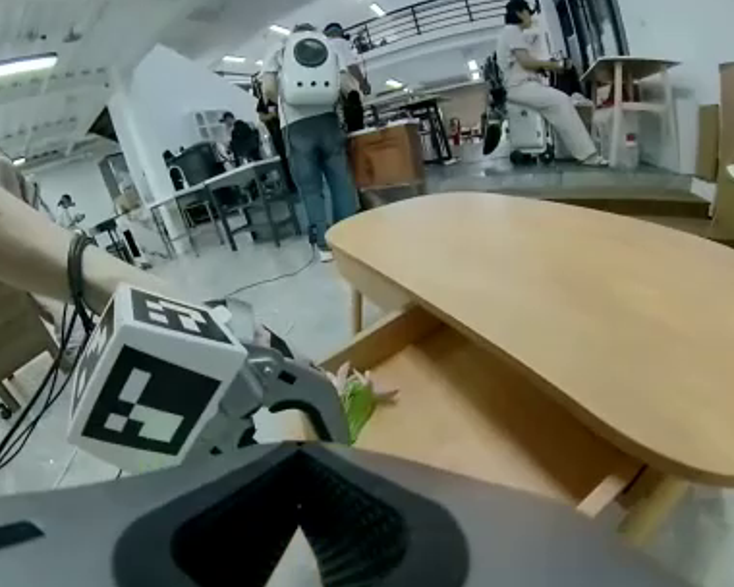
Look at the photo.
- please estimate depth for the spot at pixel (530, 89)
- roughly 77.3 inches
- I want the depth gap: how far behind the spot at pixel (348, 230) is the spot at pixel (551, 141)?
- roughly 58.8 inches
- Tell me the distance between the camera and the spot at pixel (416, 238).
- roughly 23.8 inches
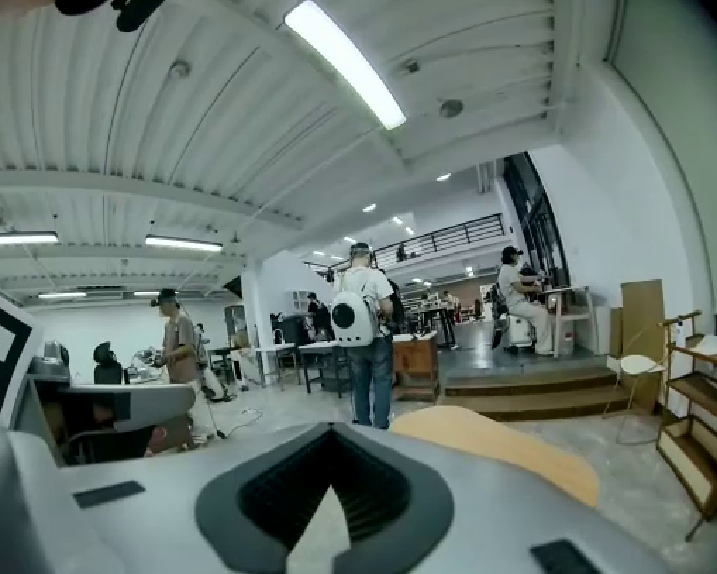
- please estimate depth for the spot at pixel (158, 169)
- roughly 60.4 inches
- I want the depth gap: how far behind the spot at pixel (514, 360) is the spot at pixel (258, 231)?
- roughly 51.2 inches
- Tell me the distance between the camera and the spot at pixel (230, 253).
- roughly 159.8 inches
